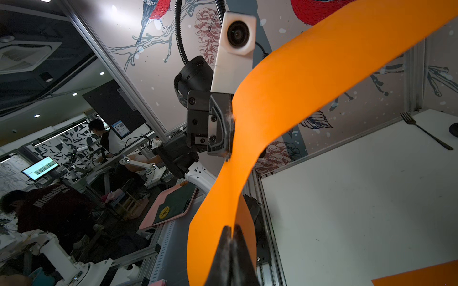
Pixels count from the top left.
remaining gripper advance to the narrower orange sheet at (372, 30)? Answer in cm.
=> 1.0
how much do we shift the wrist sideways to center the fingers on the narrower orange sheet at (372, 30)
Answer in cm. Positive means right.
=> 5.4
In the gripper's own coordinates, how far up or down is the narrower orange sheet at (372, 30) from its approach axis? Answer in cm. Positive means up.
=> 9.6
